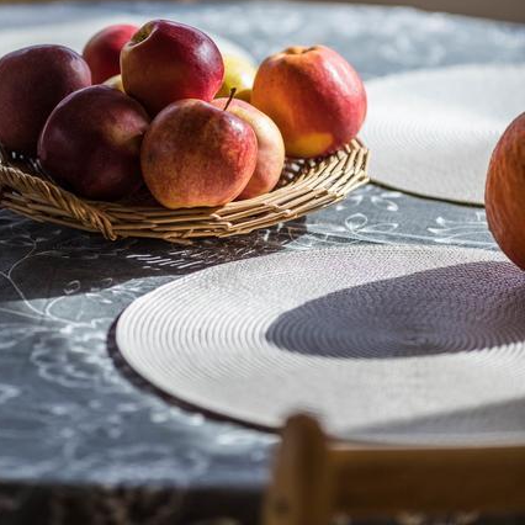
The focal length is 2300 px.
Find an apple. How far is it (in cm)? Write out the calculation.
Position in the image: (197, 155)
Opposite edges: (142, 166), (256, 143)
Apparent size = √((256 − 142)² + (166 − 143)²) = 116 px
Real size ≈ 7.5 cm
Depth = focal length × real size / apparent size = 2300 × 7.5 / 116 = 148.7 cm
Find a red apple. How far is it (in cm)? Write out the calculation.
Position in the image: (94, 143)
Opposite edges: (85, 196), (105, 85)
Apparent size = √((105 − 85)² + (196 − 85)²) = 113 px
Real size ≈ 7.3 cm
Depth = focal length × real size / apparent size = 2300 × 7.3 / 113 = 148.6 cm
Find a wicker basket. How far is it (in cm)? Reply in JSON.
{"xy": [152, 216], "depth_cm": 148.4}
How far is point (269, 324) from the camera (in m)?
1.394
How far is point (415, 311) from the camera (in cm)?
141.5
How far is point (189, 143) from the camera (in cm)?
146.8
